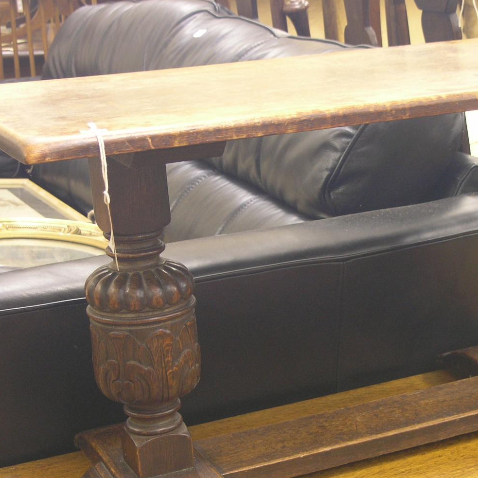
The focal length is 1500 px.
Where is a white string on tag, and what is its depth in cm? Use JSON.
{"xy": [106, 189], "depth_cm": 163.5}
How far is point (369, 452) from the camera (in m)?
1.921
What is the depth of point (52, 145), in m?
1.544
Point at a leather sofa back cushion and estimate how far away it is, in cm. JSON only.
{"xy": [276, 158], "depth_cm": 246.1}
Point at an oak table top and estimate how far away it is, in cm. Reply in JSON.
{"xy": [329, 93], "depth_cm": 175.7}
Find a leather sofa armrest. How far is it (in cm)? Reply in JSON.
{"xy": [245, 343], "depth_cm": 205.3}
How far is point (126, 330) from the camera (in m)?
1.737
